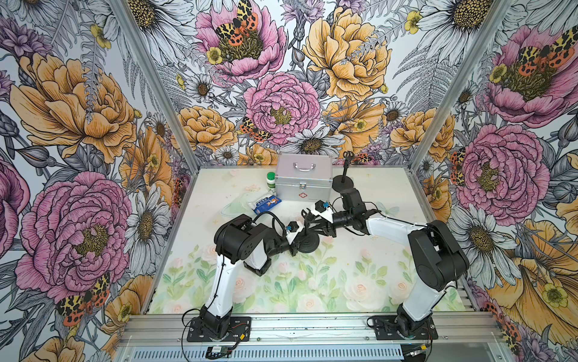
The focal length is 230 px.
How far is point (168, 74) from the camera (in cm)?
89.7
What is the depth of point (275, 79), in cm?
91.7
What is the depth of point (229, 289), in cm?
61.9
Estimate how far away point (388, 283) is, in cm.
85.4
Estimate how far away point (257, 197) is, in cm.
110.5
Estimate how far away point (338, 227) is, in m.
0.806
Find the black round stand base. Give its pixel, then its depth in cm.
(337, 183), 115.7 cm
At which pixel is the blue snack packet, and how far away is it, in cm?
(264, 205), 104.2 cm
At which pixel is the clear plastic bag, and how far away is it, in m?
(242, 205), 1.076 m
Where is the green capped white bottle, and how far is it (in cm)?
(270, 179), 105.6 cm
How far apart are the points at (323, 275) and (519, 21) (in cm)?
101.7
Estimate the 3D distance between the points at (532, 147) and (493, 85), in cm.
26.2
